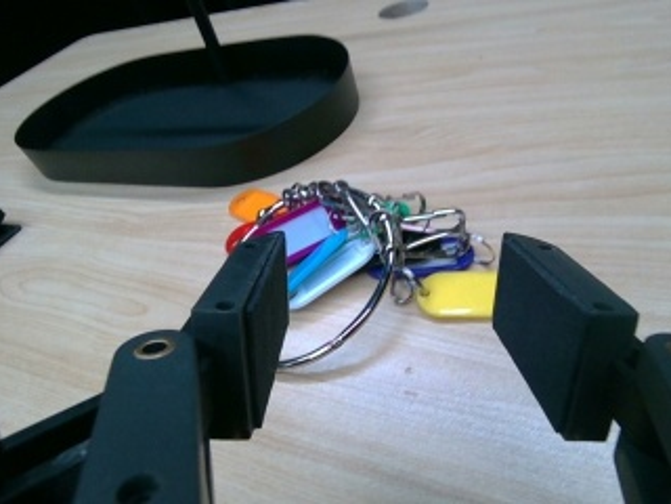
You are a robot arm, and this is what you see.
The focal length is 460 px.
- camera-nearest of the spot at pixel (x=344, y=36) and the spot at pixel (x=386, y=221): The spot at pixel (x=386, y=221)
- range to the spot at pixel (x=36, y=362): 0.220 m
- the spot at pixel (x=183, y=47) depth from viewpoint: 0.527 m
- closer one (the spot at pixel (x=508, y=177), the spot at pixel (x=80, y=217)): The spot at pixel (x=508, y=177)
- range to the spot at pixel (x=15, y=366): 0.222 m
